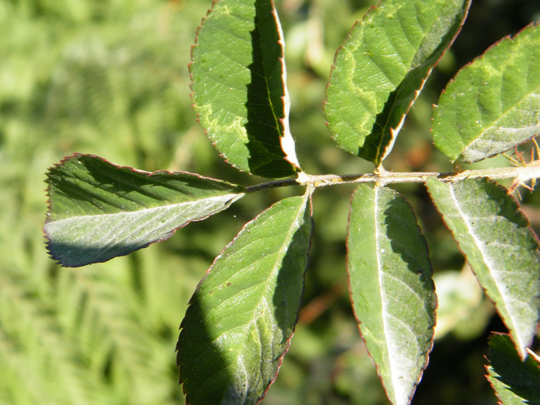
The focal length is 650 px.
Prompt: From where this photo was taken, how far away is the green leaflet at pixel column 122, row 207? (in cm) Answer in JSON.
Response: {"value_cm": 9.3}

